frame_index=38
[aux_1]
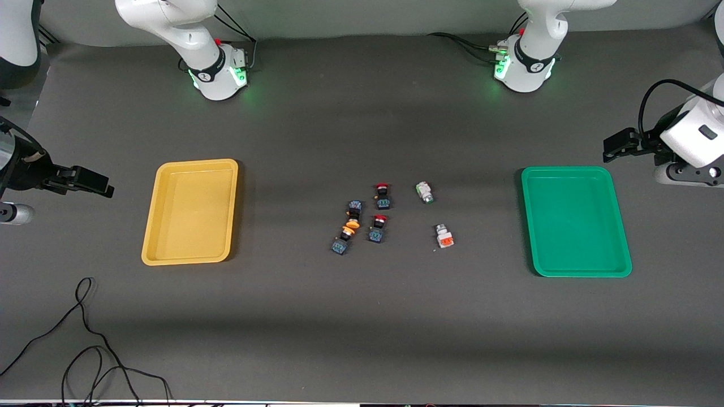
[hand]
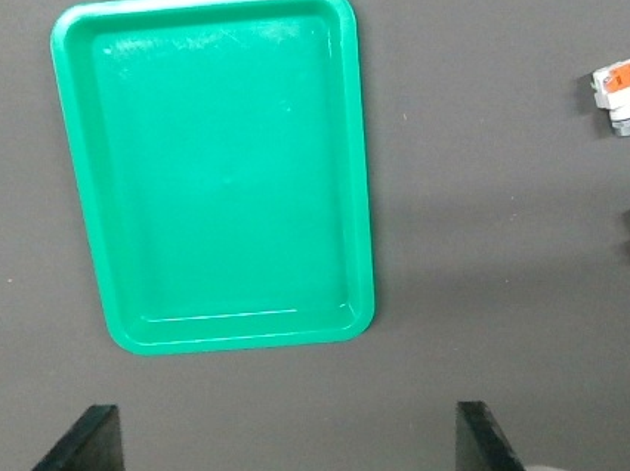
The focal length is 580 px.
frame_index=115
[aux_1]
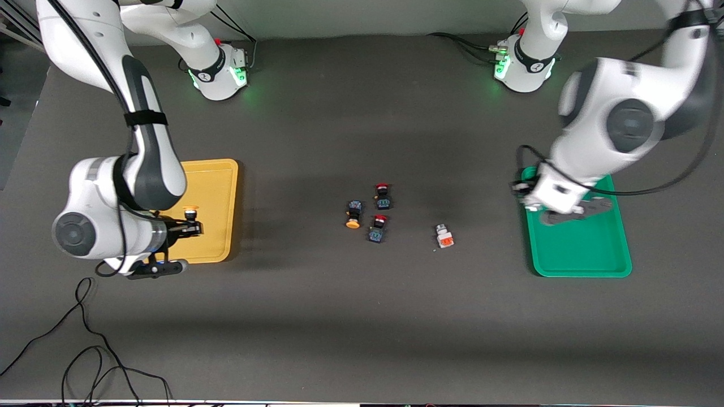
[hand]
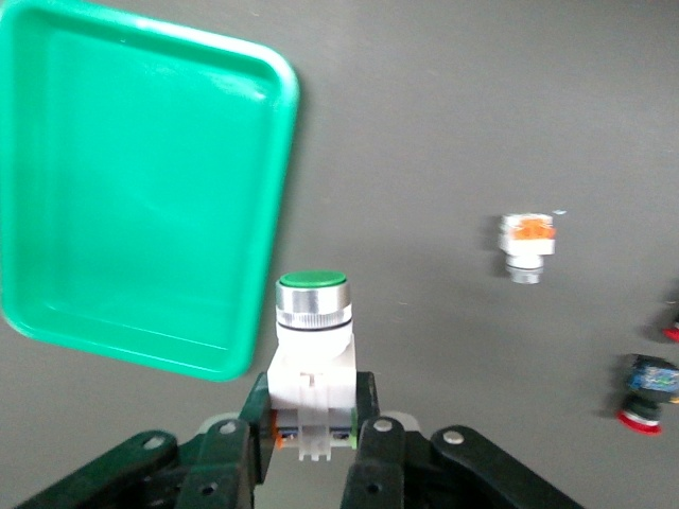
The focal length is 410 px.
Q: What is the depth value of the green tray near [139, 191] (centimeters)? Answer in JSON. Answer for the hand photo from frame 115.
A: {"value_cm": 40.9}
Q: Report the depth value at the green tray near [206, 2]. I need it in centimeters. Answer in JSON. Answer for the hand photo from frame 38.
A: {"value_cm": 48.7}
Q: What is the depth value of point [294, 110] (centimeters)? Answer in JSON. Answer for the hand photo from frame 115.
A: {"value_cm": 35.5}
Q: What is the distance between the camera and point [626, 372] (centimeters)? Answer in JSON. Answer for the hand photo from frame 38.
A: {"value_cm": 60.5}
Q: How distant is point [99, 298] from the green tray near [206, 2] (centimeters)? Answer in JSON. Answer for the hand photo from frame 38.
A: {"value_cm": 31.2}
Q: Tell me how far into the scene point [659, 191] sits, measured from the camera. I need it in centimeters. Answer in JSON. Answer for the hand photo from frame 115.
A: {"value_cm": 38.3}
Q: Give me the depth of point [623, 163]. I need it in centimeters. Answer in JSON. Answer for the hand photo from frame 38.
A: {"value_cm": 54.1}
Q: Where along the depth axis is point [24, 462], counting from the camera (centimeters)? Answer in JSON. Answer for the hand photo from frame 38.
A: {"value_cm": 64.9}
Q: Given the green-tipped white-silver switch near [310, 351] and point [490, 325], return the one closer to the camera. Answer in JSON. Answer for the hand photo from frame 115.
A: {"value": "green-tipped white-silver switch near [310, 351]"}
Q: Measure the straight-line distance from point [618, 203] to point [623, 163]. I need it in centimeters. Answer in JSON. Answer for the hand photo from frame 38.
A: {"value_cm": 4.0}
